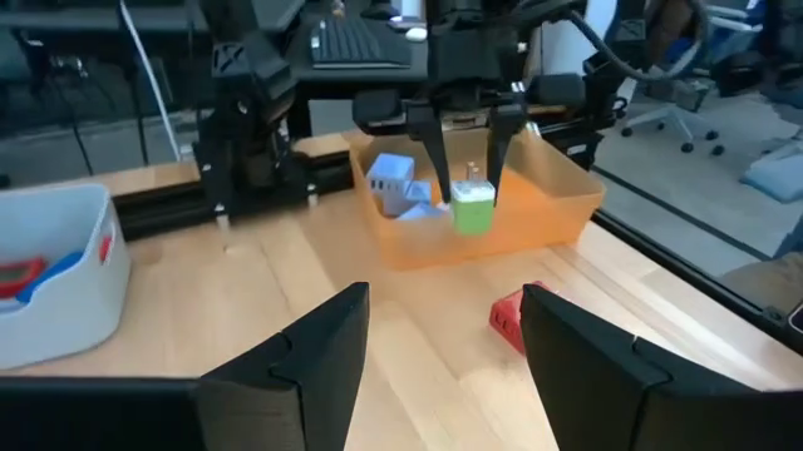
| the green charger @ [473, 206] side-to-side offset relative to the gripper (millimeters) | right 47 |
| jaw tips to the green charger @ [473, 206] forward along the gripper's pointing direction (millimeters) | 235 |
